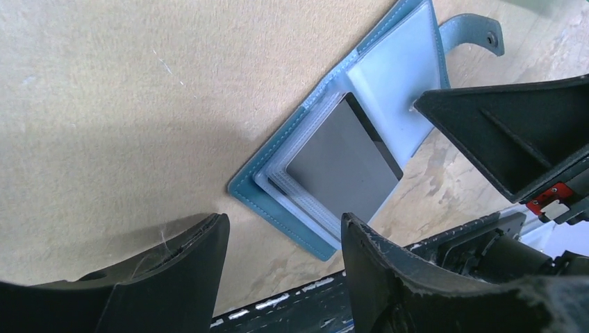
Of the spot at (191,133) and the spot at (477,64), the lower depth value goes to the spot at (191,133).
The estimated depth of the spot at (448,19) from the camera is 19.7 cm.
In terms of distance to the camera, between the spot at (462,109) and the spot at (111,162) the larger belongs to the spot at (462,109).
